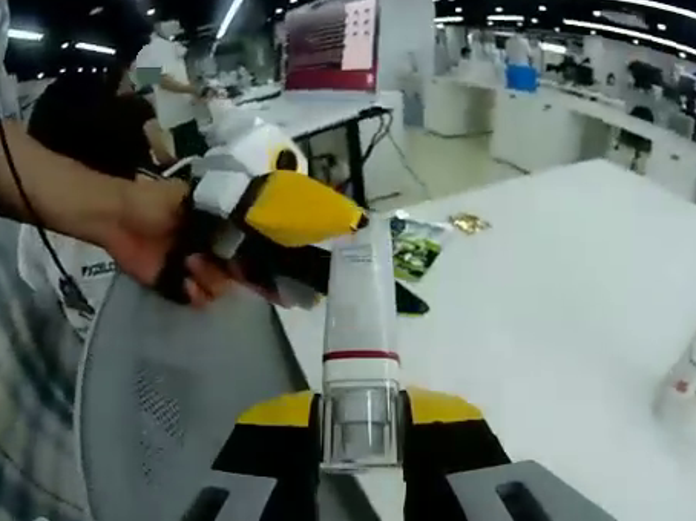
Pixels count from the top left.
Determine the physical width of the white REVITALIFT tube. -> 2.5cm
